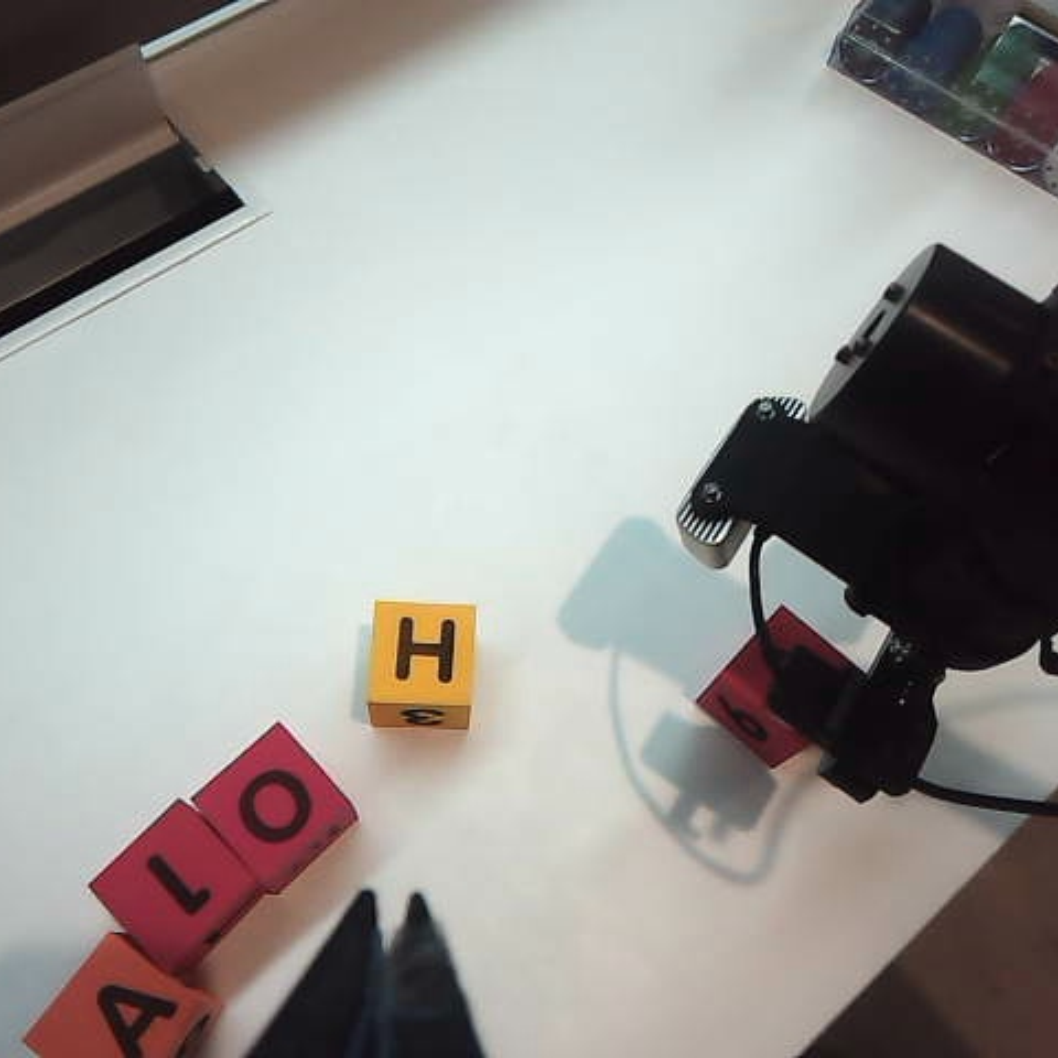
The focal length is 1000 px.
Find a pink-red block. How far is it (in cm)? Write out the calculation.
Location: (175, 887)
Opposite edges: (134, 843), (222, 936)
Apparent span = sqrt((222 - 134)^2 + (936 - 843)^2) = 128 px
True span: about 5.6 cm
Distance = focal length * true span / apparent span = 1000 * 5.6 / 128 = 43.8 cm
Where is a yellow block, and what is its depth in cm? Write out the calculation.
Location: (426, 640)
Opposite edges: (371, 663), (473, 667)
Apparent span = sqrt((473 - 371)^2 + (667 - 663)^2) = 102 px
True span: about 4.9 cm
Distance = focal length * true span / apparent span = 1000 * 4.9 / 102 = 48.0 cm
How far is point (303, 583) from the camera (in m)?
0.55
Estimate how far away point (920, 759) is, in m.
0.36
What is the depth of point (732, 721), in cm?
51.1
